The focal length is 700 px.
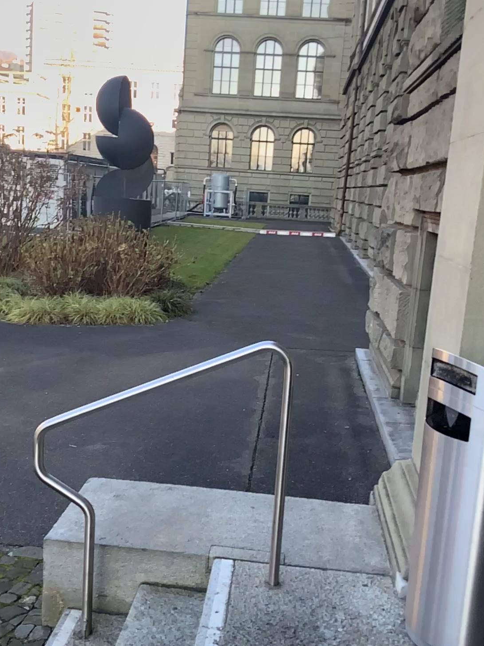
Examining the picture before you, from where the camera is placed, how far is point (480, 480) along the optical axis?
227 cm

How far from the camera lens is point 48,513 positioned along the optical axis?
13.5 ft

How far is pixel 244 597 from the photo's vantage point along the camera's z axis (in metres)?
2.72

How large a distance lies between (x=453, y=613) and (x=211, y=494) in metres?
1.49

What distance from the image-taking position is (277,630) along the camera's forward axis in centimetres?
252

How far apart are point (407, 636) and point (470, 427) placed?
2.73 feet

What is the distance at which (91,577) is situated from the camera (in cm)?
304

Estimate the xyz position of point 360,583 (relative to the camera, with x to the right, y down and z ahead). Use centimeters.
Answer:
(48, 105, 286)

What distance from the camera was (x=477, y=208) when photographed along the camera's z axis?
8.65ft

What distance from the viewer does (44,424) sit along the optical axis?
2.68 m

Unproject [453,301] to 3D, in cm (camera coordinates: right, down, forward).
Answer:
(84, -9, 282)

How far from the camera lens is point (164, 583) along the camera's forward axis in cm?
302

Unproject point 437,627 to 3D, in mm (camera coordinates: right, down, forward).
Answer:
(657, 1023, 2401)

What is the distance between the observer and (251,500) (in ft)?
11.7
